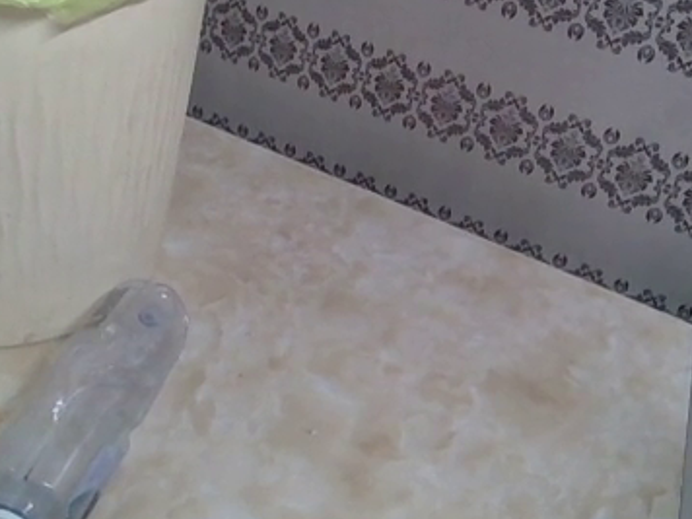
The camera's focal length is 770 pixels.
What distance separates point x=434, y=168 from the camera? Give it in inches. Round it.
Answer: That's 30 inches.
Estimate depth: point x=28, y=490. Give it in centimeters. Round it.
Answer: It's 33 centimeters away.
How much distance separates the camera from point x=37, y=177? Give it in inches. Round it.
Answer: I'd say 15 inches.
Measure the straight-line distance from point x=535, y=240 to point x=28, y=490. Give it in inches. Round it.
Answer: approx 21 inches
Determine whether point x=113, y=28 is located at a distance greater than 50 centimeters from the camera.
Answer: no
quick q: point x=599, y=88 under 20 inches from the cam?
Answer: no
